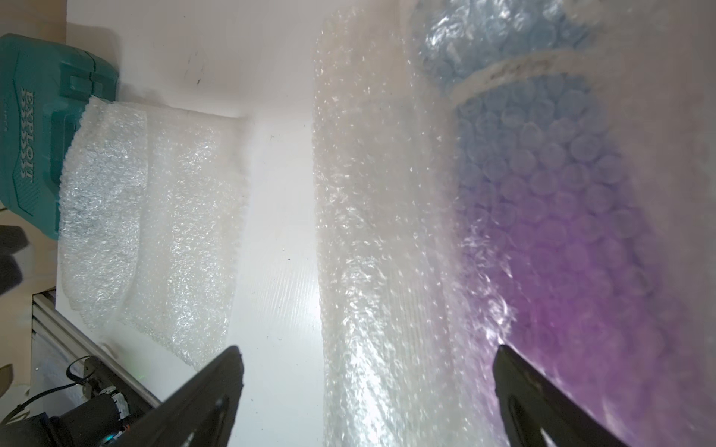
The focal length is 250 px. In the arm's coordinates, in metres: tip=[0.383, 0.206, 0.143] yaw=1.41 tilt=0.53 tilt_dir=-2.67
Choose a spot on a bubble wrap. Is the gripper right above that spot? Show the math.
Bubble wrap: pixel (153, 190)
Where the gripper would land: (393, 307)
Offset right in the image ≈ -0.327 m
Offset up in the image ≈ 0.078 m
Image right, in the arm's axes = (cos(yaw), sin(yaw)) = (cos(1.41), sin(1.41)) = (0.160, 0.987)
Image up, in the arm's axes = (-sin(yaw), cos(yaw)) = (-0.987, 0.160)
Move = offset right · image right + offset up · image up = -0.327 · (0.160, 0.987) + 0.078 · (-0.987, 0.160) = (-0.129, -0.310) m
Goal = tip + move = (0.383, 0.206) + (-0.129, -0.310) = (0.254, -0.104) m
Distance to move = √((-0.129)² + (-0.310)²) = 0.336 m
Lined up (within 0.02 m)? 0.336 ≥ 0.02, so no
